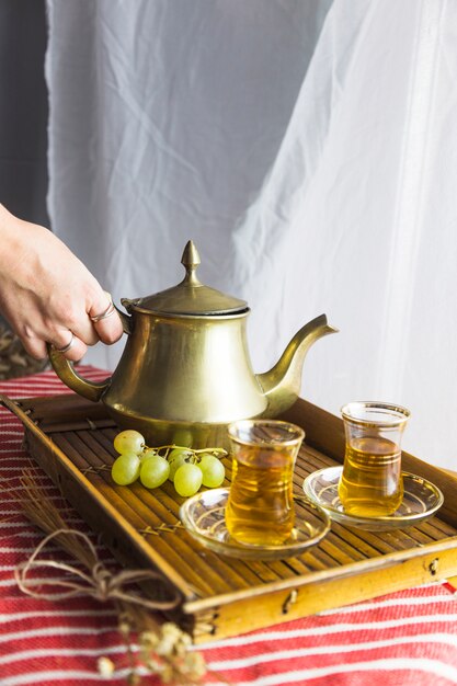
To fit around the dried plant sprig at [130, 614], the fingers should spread 6 centimetres.
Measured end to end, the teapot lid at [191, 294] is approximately 10 centimetres.
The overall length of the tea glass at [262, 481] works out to 9 centimetres.
